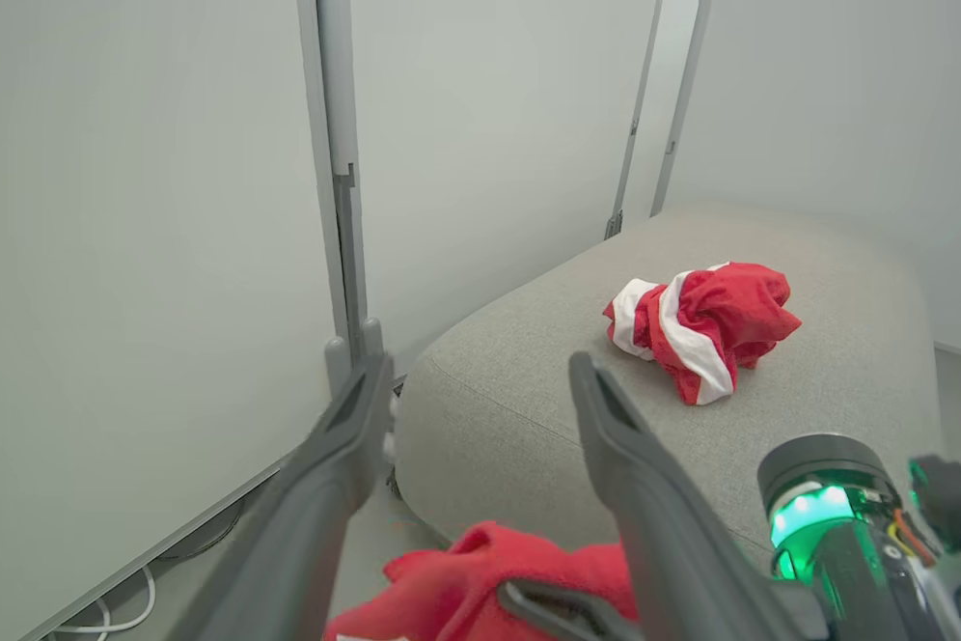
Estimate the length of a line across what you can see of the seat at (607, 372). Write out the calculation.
Physical size ≈ 59.3 cm
Endpoints: (419, 354), (939, 405)
Size in the image = sqrt((939 - 419)^2 + (405 - 354)^2) = 522 px
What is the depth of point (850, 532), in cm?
12.8
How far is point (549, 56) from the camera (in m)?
0.971
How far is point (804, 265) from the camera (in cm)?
79.1
